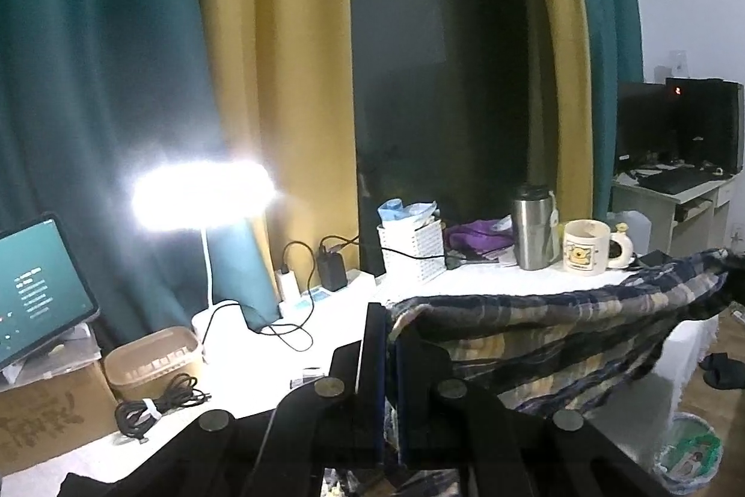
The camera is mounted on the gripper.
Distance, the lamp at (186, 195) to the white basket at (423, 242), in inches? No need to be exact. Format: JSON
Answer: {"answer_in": 17}
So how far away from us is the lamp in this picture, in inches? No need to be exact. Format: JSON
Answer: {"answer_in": 15}
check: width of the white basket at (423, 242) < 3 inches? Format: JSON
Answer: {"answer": false}
